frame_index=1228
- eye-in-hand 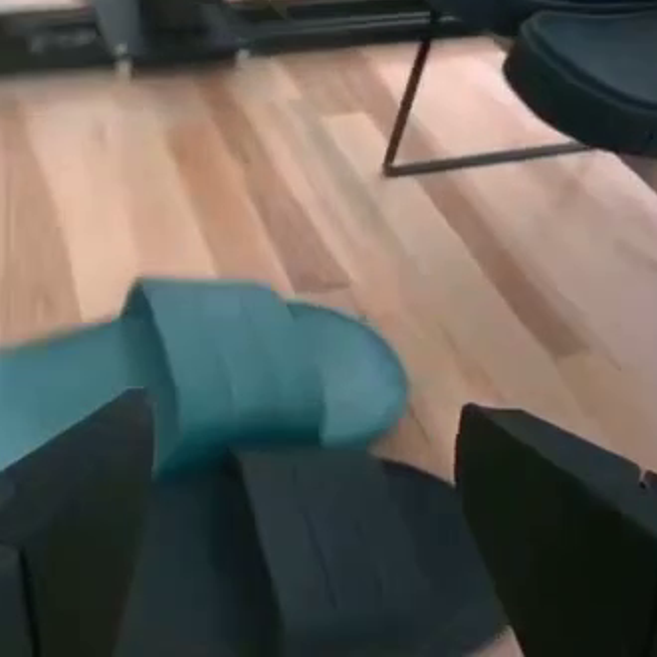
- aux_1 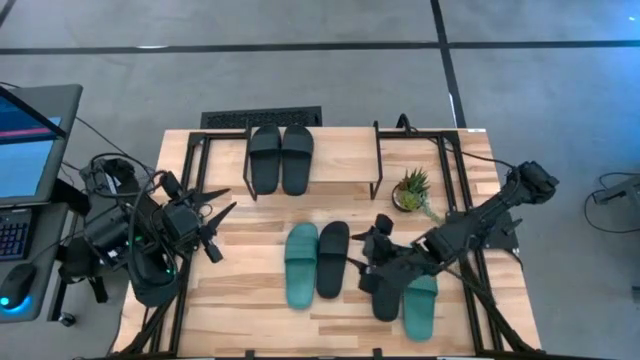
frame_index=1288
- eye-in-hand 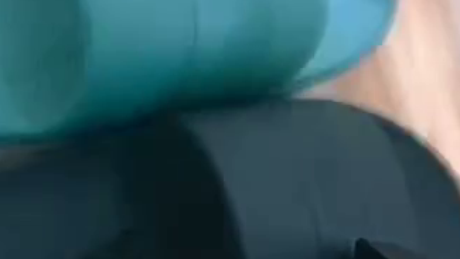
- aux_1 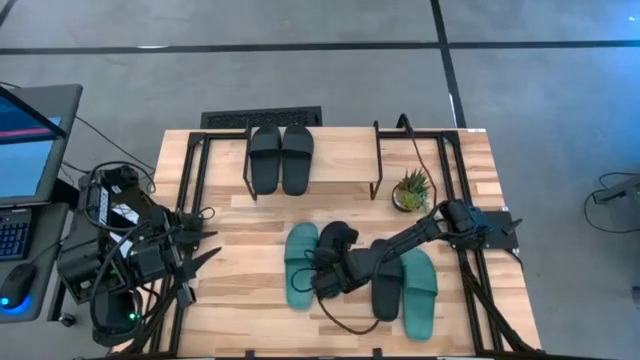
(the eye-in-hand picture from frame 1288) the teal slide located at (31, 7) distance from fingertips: 7.7 centimetres
